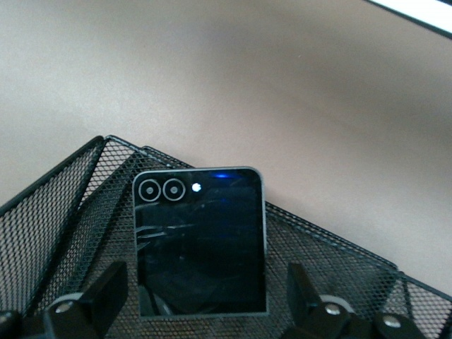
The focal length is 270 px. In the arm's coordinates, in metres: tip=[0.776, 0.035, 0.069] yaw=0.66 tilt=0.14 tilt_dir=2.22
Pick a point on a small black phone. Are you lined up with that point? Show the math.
Small black phone: at (200, 241)
Going straight down, the gripper lands at: (209, 270)
Offset right in the picture ≈ -0.005 m
Offset up in the picture ≈ 0.020 m
Picture right, in the arm's axes = (cos(yaw), sin(yaw)) = (cos(0.66), sin(0.66)) = (0.790, 0.613)
Picture up, in the arm's axes = (-sin(yaw), cos(yaw)) = (-0.613, 0.790)
Move = offset right × picture right + offset up × picture up = -0.005 × (0.790, 0.613) + 0.020 × (-0.613, 0.790) = (-0.016, 0.013) m
Target = tip + move = (0.776, 0.035) + (-0.016, 0.013) = (0.760, 0.048) m
Distance to move = √((-0.016)² + 0.013²) = 0.021 m
Lined up (within 0.02 m)? 0.021 ≥ 0.02, so no
